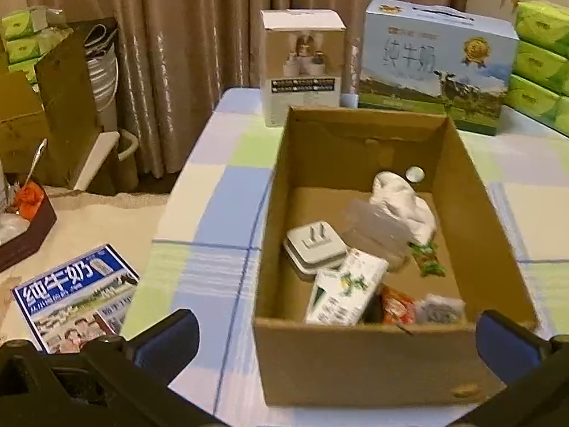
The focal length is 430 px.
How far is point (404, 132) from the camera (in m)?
0.548
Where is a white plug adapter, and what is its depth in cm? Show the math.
Location: (312, 247)
Edge pixels: (289, 259), (339, 237)
Apparent span = sqrt((339 - 289)^2 + (259 - 237)^2) = 55 px
True span: about 6.2 cm
Distance from the camera = focal length * true span / apparent span = 430 * 6.2 / 55 = 48.5 cm
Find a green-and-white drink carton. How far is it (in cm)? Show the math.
Location: (347, 289)
Edge pixels: (318, 275), (368, 304)
Apparent span = sqrt((368 - 318)^2 + (304 - 275)^2) = 58 px
True span: about 5.6 cm
Distance from the camera = focal length * true span / apparent span = 430 * 5.6 / 58 = 41.5 cm
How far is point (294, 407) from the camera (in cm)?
35.4
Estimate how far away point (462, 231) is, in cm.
47.4
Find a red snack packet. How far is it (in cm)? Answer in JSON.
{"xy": [398, 305], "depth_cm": 43.4}
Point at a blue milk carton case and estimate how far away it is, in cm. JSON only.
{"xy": [434, 65], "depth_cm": 71.0}
